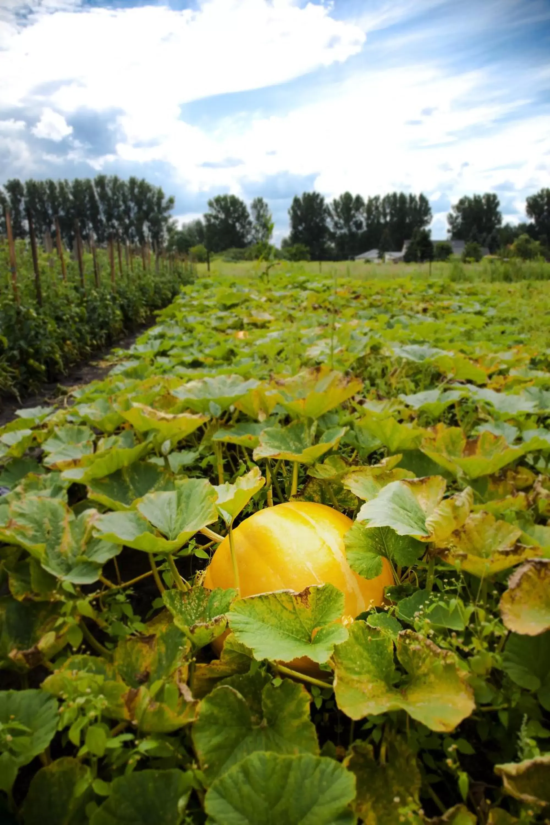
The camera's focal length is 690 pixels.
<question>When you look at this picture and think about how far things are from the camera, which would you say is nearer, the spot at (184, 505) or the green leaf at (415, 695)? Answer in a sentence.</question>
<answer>Between the spot at (184, 505) and the green leaf at (415, 695), the one closer to the camera is the green leaf at (415, 695).</answer>
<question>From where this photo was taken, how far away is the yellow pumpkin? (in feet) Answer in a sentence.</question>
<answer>The yellow pumpkin appears at a camera distance of 5.8 feet.</answer>
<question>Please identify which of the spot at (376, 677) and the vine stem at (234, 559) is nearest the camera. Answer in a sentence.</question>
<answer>The nearer to the camera, of the spot at (376, 677) and the vine stem at (234, 559), is the spot at (376, 677).</answer>
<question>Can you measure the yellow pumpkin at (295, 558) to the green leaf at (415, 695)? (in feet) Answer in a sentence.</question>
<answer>The distance of the yellow pumpkin at (295, 558) from the green leaf at (415, 695) is about 1.8 feet.</answer>
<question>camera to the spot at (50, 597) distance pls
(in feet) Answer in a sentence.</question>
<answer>Seen from the camera, the spot at (50, 597) lies at a depth of 5.4 feet.</answer>
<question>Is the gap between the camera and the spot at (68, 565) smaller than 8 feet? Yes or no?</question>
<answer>Yes.</answer>
